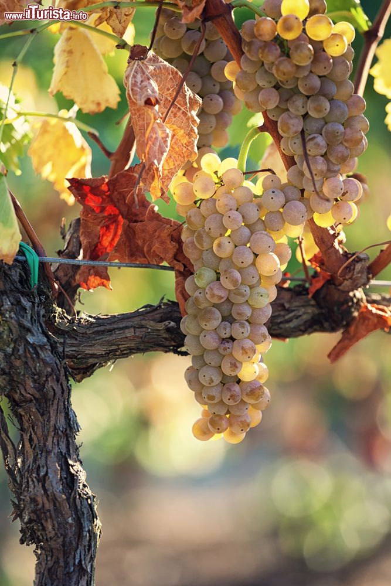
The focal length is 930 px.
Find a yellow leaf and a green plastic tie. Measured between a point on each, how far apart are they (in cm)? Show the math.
Yellow leaf: at (60, 154), depth ≈ 78.3 cm
Green plastic tie: at (31, 262), depth ≈ 62.2 cm
Offset in the image plane ≈ 9.6 cm
Depth offset = 78.3 - 62.2 = 16.1 cm
Total distance = √(offset in the image plane² + depth offset²) = √(9.6² + 16.1²) = 18.7 cm
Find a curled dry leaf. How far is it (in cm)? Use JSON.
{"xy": [150, 115], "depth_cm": 56.7}
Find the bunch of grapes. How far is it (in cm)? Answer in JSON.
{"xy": [228, 293], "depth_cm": 60.1}
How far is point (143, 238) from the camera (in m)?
0.67
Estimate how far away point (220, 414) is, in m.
0.61
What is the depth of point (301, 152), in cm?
59.0
